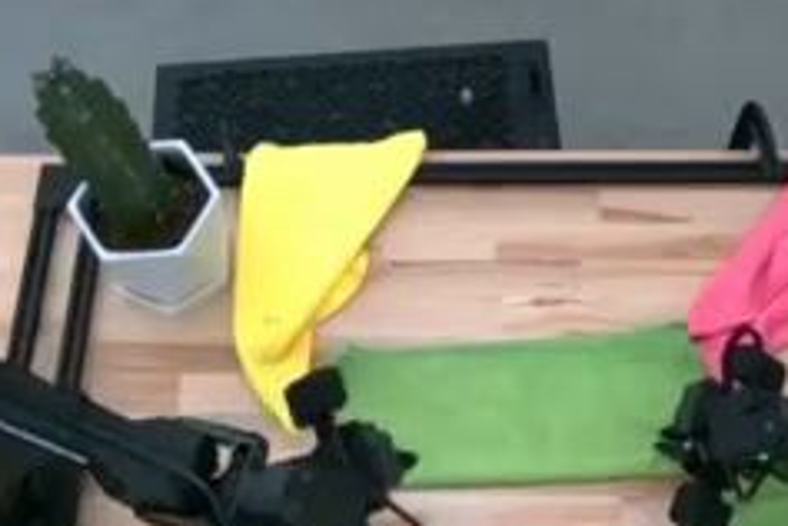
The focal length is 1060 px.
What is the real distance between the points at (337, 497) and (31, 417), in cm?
21.7
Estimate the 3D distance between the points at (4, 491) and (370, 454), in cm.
32.7
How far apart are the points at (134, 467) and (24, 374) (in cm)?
10.0
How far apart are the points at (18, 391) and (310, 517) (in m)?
0.21
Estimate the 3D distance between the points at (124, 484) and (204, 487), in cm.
6.0
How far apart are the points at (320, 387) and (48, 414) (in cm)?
23.8
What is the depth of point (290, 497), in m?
0.75
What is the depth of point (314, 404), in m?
0.90
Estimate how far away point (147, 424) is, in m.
0.76
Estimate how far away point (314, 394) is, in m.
0.90
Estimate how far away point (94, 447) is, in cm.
73.7
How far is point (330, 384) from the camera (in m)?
0.89
